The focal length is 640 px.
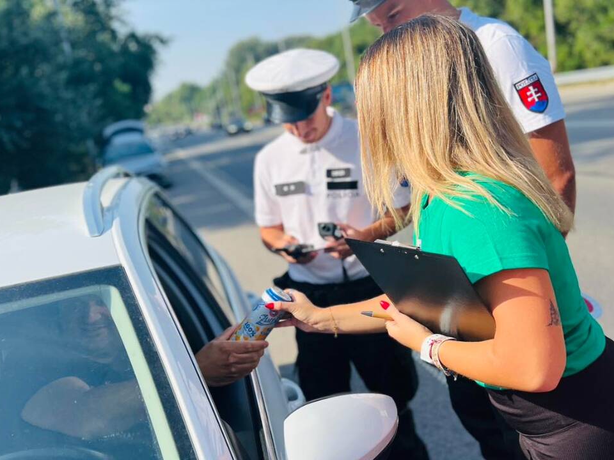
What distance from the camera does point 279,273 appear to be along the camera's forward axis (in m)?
6.94

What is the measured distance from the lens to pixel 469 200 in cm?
136

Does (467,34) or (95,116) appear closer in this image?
(467,34)

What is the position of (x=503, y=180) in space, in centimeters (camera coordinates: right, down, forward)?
(42, -11, 138)

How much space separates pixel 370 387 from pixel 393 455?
0.29m

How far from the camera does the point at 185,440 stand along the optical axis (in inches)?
56.0

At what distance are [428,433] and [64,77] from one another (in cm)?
1553

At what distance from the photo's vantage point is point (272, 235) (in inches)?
116

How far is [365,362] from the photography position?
2.69 metres

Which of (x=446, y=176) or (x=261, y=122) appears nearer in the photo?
(x=446, y=176)

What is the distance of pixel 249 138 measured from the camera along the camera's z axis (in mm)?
37517

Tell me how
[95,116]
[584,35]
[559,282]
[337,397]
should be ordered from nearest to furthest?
1. [559,282]
2. [337,397]
3. [95,116]
4. [584,35]

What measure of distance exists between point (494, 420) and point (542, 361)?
69 cm

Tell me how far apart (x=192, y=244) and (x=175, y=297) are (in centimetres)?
101

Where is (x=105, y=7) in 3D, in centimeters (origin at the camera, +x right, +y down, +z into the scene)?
(-980, -1086, 3146)

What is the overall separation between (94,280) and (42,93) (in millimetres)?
13904

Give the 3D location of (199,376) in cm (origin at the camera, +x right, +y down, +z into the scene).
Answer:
(-26, 36, 158)

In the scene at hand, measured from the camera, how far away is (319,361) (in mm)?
2691

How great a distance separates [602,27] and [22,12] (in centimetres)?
2289

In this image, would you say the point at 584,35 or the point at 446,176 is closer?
the point at 446,176

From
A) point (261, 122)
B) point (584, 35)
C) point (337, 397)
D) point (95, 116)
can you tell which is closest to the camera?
point (337, 397)

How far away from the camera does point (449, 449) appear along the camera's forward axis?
3.09 m

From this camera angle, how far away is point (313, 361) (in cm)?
270
